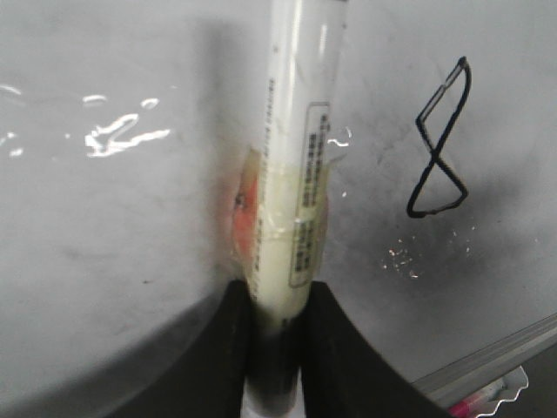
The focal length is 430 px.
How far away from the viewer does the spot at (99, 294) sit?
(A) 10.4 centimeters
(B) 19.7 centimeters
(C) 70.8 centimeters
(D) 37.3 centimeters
(A)
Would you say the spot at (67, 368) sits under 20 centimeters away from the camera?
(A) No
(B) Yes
(B)
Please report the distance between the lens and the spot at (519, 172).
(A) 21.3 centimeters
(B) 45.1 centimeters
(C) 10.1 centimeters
(A)
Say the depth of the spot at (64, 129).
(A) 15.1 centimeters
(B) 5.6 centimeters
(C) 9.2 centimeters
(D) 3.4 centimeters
(C)
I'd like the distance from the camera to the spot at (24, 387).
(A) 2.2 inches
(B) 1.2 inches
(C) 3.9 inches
(C)
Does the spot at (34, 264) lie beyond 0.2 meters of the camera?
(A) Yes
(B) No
(B)
